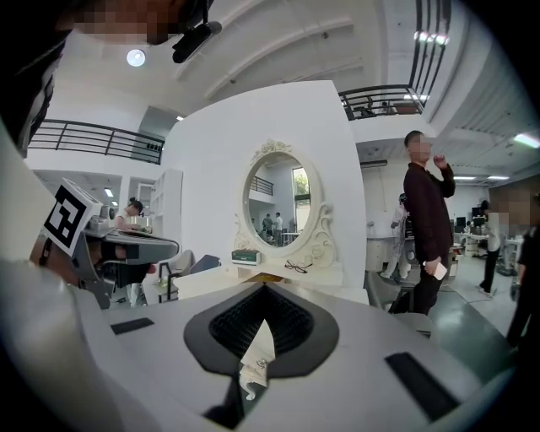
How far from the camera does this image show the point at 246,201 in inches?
34.57

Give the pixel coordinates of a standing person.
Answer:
(426, 229)

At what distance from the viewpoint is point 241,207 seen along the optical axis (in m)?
0.854

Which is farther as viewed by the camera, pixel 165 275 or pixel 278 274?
pixel 165 275

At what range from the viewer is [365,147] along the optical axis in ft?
5.777

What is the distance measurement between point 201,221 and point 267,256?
0.879 metres

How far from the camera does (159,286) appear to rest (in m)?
0.998

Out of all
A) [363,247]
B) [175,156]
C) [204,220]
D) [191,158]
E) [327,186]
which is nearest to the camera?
[363,247]

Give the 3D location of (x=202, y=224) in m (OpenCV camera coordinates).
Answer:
(-0.667, 0.059, 1.221)

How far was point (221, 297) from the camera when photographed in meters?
0.078

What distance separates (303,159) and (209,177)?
948 mm

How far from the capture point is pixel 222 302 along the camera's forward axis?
7.2 centimetres

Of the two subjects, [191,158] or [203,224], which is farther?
[191,158]

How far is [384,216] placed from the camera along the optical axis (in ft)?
7.645

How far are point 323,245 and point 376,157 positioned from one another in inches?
114.32

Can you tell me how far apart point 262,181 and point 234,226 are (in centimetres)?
39.5

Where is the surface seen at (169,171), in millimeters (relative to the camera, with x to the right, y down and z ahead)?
(-1370, -646, 1447)

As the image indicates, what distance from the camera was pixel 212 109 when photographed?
1.300m
